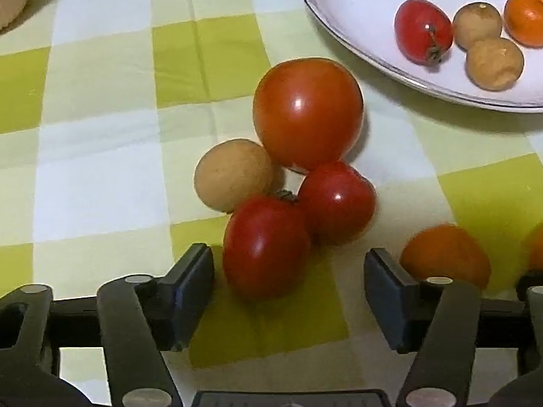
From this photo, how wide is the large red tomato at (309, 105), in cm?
Best guess: 4.2 centimeters.
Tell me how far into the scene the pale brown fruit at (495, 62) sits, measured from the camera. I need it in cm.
20.2 centimeters.
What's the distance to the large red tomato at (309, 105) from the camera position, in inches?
Estimated at 6.8 inches.
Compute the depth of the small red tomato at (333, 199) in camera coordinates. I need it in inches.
6.5 inches.
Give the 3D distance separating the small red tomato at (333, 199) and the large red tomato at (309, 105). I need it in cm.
I get 3.4 centimeters.
